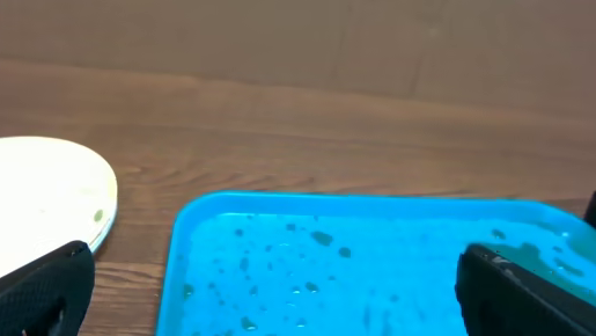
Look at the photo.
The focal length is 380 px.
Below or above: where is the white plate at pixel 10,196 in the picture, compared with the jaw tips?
Above

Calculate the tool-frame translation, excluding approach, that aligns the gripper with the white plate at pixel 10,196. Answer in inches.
Left 8.8 inches and down 4.6 inches

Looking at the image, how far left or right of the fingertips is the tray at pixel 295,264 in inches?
Right 0.6 inches

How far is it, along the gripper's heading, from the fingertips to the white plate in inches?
Approx. 7.3 inches

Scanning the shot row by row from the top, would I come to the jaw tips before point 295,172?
No

